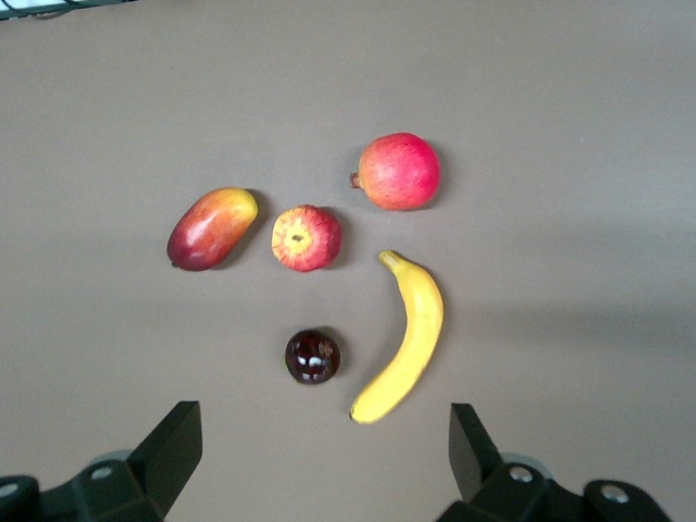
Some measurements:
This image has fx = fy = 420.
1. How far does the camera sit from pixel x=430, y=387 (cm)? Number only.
46.4
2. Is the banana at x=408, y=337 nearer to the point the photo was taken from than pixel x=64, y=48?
yes
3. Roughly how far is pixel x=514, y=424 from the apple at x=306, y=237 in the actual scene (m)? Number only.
0.295
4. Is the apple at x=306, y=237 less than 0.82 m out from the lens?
yes
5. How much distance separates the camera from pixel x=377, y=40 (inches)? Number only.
17.3
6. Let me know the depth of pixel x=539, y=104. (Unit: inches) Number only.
16.1
